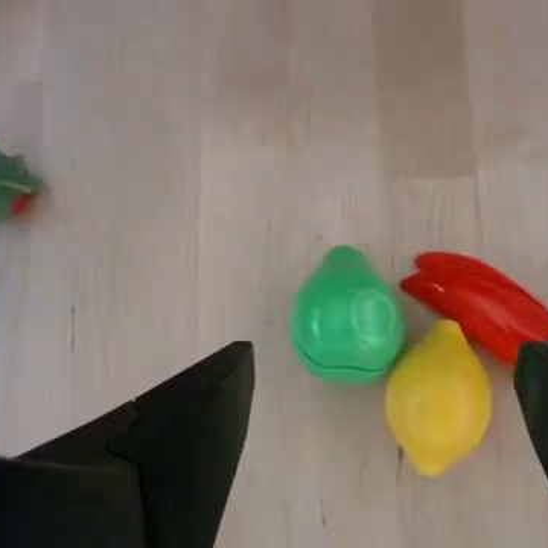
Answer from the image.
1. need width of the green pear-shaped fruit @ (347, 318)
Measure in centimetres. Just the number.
4.4
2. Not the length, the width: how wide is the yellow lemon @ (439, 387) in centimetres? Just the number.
4.3
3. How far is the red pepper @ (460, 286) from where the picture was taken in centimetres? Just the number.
21.4
